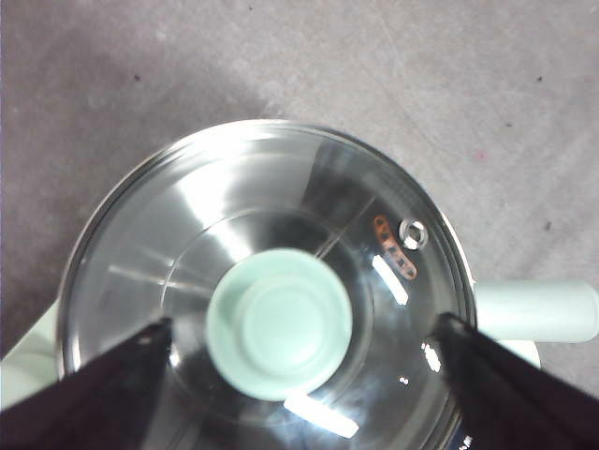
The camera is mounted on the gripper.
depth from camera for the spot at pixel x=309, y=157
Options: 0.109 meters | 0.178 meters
0.178 meters
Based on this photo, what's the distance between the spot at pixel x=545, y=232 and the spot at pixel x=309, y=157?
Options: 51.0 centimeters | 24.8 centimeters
24.8 centimeters
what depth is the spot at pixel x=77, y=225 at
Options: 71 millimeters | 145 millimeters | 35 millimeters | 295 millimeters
295 millimeters
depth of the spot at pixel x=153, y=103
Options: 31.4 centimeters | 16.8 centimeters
31.4 centimeters
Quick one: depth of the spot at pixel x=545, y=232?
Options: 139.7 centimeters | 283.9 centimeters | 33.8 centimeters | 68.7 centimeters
33.8 centimeters
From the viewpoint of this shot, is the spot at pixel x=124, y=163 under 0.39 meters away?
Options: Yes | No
Yes
